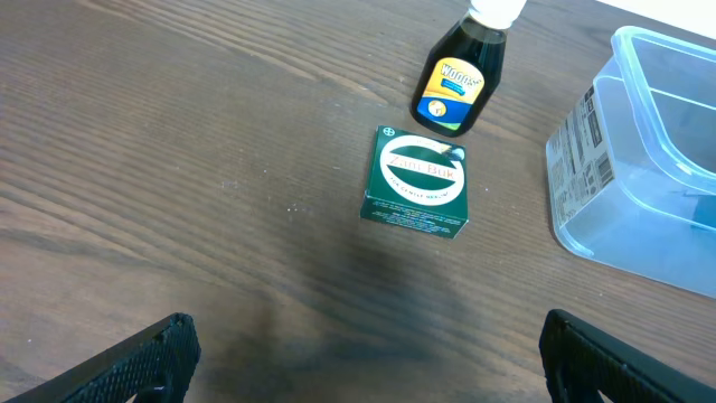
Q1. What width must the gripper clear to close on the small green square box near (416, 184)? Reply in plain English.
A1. Around 0.064 meters, I'd say.

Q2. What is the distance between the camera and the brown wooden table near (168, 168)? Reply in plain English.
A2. 0.229 meters or so.

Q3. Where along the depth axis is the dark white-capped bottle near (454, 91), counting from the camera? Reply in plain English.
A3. 0.259 meters or so.

